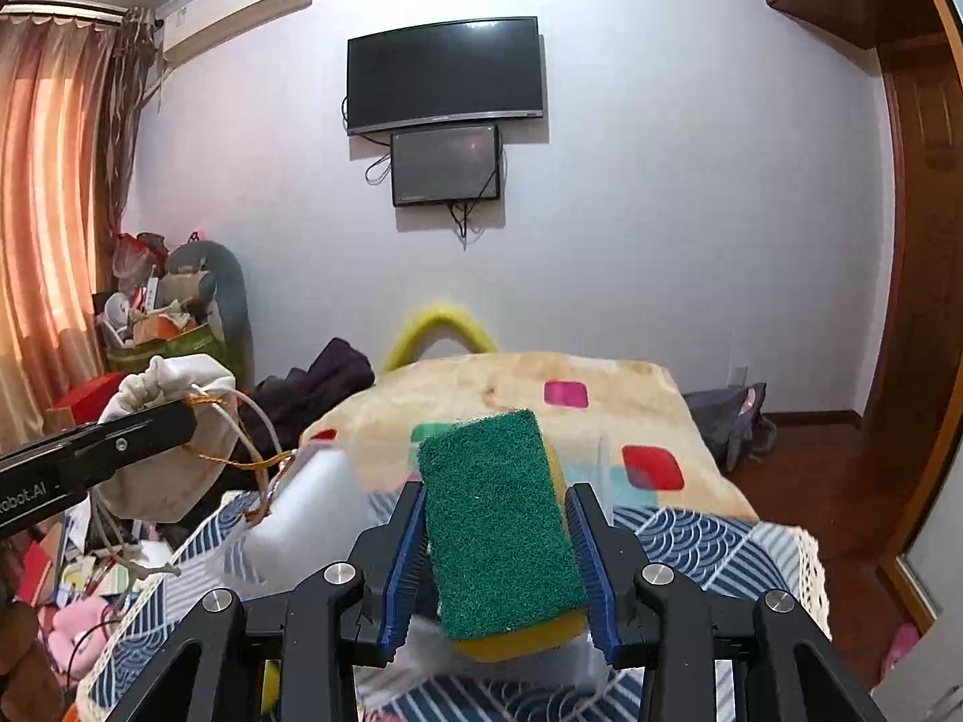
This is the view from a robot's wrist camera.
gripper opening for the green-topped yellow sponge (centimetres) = 3.5
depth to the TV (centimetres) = 115.8
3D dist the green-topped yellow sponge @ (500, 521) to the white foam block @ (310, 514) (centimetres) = 21.8
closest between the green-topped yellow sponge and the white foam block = green-topped yellow sponge
